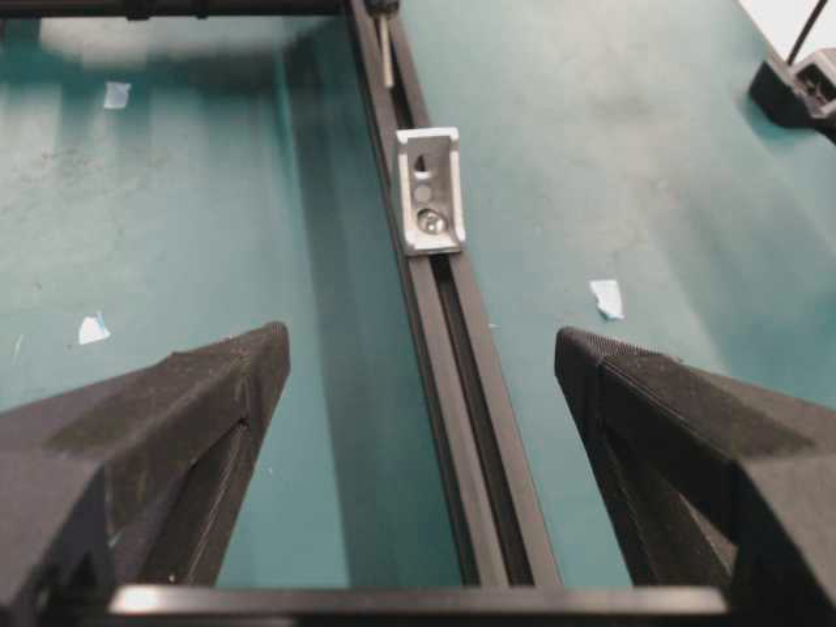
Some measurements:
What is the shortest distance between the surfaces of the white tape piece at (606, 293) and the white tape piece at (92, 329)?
167 mm
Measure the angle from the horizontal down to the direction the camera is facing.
51°
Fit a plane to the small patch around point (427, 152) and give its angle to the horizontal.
87°
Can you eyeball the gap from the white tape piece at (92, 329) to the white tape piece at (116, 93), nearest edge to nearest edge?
109 mm
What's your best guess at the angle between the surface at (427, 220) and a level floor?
7°
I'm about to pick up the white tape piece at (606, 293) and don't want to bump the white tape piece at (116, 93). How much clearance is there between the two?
201 mm
